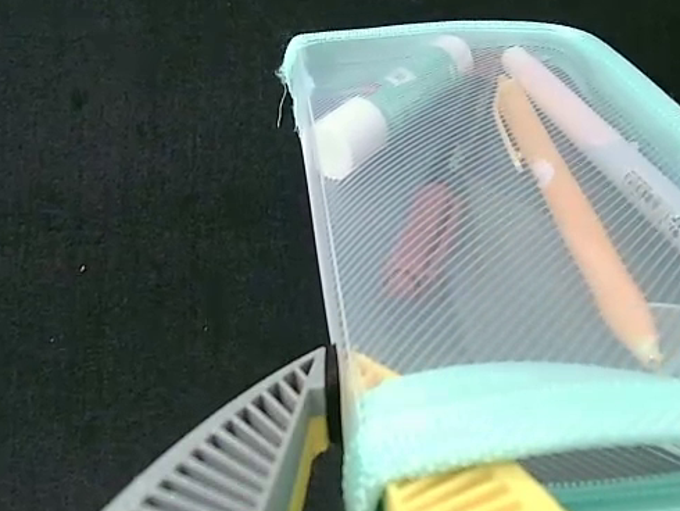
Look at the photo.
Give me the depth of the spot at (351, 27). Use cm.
Somewhere near 29.1 cm.
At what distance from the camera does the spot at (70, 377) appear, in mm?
Its depth is about 255 mm.
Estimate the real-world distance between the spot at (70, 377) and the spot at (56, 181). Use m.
Roughly 0.084 m in a straight line.
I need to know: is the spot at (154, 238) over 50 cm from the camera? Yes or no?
No
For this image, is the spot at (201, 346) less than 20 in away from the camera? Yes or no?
Yes
